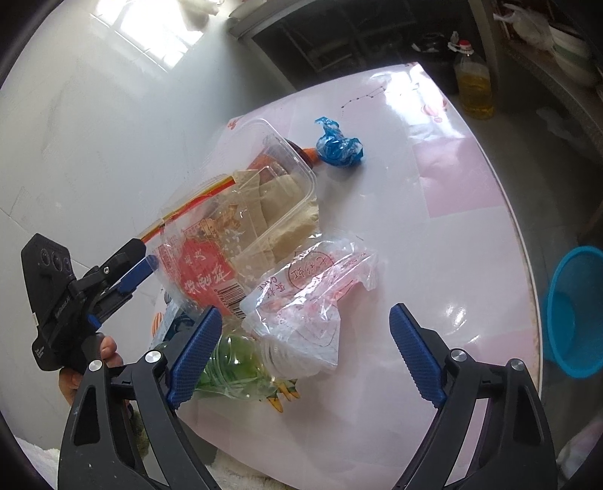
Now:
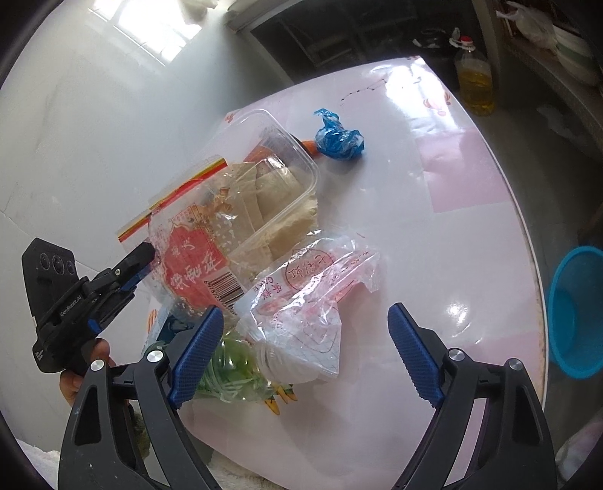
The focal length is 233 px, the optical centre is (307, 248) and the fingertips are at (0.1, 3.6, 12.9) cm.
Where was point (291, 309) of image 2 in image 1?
[293, 307]
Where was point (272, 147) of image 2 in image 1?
[274, 156]
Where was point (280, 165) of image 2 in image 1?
[282, 173]
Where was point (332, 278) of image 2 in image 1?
[331, 277]
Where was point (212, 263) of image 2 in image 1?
[221, 274]
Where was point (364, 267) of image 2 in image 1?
[362, 267]
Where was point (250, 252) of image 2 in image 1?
[254, 256]
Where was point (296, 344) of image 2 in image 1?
[298, 338]
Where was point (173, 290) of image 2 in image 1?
[187, 293]
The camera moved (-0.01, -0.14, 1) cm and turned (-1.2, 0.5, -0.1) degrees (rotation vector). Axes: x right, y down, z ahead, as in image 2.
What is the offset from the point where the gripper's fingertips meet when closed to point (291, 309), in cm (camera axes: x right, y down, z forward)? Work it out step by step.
Match in image 1: (293, 307)
Lens distortion: small
Without the rotation = (293, 307) rotated by (1.2, -0.5, 0.1) degrees = (291, 302)
Parallax in y = 302 - 309 = -7 px, too small to triangulate
Estimated depth ≈ 14.5 cm
Right of the camera = (x - centre x) × depth / focal length = (291 - 307) × 14.5 / 233 = -1.0 cm
Down from the camera = (y - centre y) × depth / focal length = (309 - 248) × 14.5 / 233 = 3.8 cm
Offset = (right, down, depth) - fingertips = (-1.0, 3.8, 14.5) - (0.1, 3.6, 12.9) = (-1.1, 0.2, 1.6) cm
Between the fingers? maybe
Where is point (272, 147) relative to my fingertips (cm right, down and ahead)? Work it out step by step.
Match in image 1: (274, 156)
Lens distortion: small
Without the rotation = (274, 156) rotated by (1.2, -0.5, 0.1) degrees = (272, 150)
Parallax in y = 150 - 147 = 3 px, too small to triangulate
Estimated depth ≈ 23.0 cm
Right of the camera ≈ -3.8 cm
Down from the camera ≈ -10.7 cm
Offset = (right, down, depth) - fingertips = (-3.8, -10.7, 23.0) - (0.1, 3.6, 12.9) = (-3.9, -14.3, 10.1) cm
Between the fingers? no
